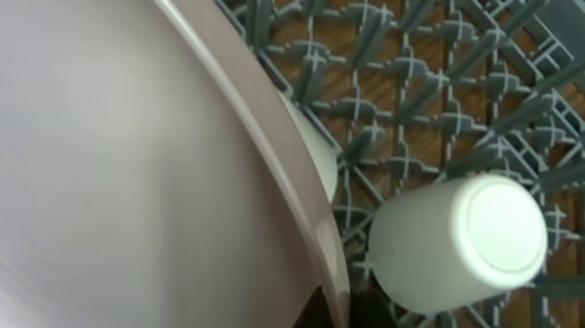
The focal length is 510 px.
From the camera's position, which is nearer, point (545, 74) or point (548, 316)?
point (548, 316)

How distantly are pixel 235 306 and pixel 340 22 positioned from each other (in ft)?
1.009

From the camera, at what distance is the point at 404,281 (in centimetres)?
28.8

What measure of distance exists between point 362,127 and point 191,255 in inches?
10.76

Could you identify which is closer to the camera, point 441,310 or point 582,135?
point 441,310

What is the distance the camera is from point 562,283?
13.20 inches

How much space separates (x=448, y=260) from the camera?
9.78 inches

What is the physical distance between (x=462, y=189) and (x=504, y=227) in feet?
0.091

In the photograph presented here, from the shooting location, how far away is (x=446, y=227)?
0.810 feet

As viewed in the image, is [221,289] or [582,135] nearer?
[221,289]

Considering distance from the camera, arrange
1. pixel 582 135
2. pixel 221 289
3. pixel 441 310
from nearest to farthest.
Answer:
1. pixel 221 289
2. pixel 441 310
3. pixel 582 135

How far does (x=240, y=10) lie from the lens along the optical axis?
1.220ft

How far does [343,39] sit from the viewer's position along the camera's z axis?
0.383 meters

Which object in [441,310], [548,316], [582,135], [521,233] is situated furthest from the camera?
[582,135]

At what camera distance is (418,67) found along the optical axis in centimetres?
37.2

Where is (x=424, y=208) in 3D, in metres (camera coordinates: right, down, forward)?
(0.072, 0.024, 0.270)

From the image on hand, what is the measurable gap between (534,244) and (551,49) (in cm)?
22.2

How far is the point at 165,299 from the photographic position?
122 millimetres

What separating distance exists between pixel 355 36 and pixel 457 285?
20.8cm

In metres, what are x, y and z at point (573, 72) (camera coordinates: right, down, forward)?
(0.206, -0.067, 0.349)

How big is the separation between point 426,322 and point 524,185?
13.0cm

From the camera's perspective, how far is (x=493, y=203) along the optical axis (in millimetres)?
248

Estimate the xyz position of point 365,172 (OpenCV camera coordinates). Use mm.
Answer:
(53, 6, 367)
